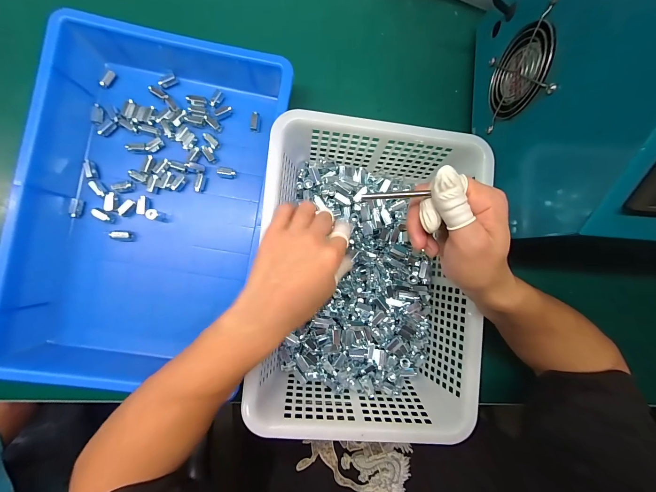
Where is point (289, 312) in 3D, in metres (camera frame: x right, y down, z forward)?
(-0.032, 0.055, 0.230)

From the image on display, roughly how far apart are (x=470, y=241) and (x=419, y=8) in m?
0.370

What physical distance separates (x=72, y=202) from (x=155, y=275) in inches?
4.85

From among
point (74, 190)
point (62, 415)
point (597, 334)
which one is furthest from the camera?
point (62, 415)

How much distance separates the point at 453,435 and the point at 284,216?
0.888 ft

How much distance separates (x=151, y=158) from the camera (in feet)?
1.090

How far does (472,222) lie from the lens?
0.197m

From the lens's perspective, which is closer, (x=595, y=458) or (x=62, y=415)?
(x=595, y=458)

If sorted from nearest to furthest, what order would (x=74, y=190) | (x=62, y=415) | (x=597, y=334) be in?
(x=597, y=334), (x=74, y=190), (x=62, y=415)

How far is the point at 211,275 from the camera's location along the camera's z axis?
0.341m

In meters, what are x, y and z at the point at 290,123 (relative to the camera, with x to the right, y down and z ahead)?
(-0.037, -0.122, 0.275)

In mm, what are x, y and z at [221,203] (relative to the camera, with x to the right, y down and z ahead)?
(-134, -54, 349)

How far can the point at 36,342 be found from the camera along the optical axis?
30.4 centimetres

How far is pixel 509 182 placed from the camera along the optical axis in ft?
1.020

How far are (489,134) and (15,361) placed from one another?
0.568 metres

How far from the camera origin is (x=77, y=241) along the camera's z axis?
0.328m

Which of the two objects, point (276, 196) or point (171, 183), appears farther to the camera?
point (171, 183)

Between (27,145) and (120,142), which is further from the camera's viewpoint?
(120,142)

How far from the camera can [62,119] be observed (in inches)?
11.81

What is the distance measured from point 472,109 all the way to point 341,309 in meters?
0.313

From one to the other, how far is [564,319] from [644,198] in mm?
134

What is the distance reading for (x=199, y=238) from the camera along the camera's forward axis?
34.6 cm

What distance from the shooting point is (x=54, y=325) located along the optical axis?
1.039ft
